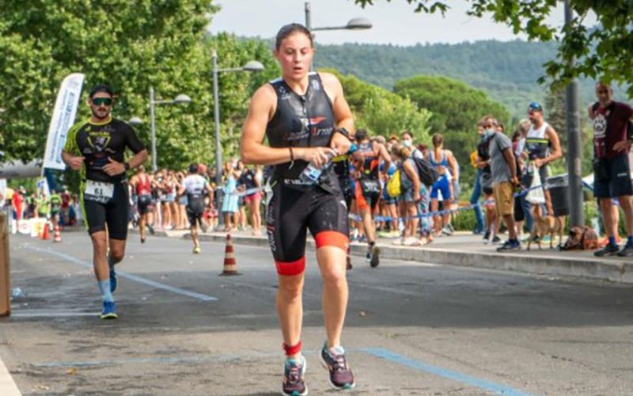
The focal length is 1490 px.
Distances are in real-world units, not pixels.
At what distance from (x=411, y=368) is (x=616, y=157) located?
870 centimetres

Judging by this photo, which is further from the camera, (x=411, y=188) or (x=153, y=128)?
(x=153, y=128)

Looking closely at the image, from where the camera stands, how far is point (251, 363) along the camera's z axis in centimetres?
880

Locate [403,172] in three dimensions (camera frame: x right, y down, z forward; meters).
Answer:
(1.40, -0.41, 23.80)

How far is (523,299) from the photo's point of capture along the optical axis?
43.7 feet

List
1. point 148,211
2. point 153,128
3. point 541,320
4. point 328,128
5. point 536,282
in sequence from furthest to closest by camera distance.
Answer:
1. point 153,128
2. point 148,211
3. point 536,282
4. point 541,320
5. point 328,128

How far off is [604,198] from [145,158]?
6128mm

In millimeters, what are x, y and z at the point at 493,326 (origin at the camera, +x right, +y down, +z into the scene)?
(1283, 933, 10797)

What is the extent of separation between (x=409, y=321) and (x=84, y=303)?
4163mm

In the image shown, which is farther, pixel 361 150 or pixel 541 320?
pixel 361 150

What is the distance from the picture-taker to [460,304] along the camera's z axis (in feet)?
42.5

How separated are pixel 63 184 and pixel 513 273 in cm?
5432

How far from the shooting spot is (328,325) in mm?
7574

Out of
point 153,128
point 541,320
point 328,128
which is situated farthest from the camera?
point 153,128

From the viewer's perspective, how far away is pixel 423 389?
755 cm

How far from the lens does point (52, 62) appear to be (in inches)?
2510

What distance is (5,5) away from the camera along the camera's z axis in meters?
36.6

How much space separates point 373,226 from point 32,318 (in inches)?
327

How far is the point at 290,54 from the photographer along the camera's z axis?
7.55 metres

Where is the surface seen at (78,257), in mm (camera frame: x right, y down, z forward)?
(-4280, 1075, 26797)

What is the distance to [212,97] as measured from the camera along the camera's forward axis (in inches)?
3000

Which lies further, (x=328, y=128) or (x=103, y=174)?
(x=103, y=174)

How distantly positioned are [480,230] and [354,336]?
58.7 feet
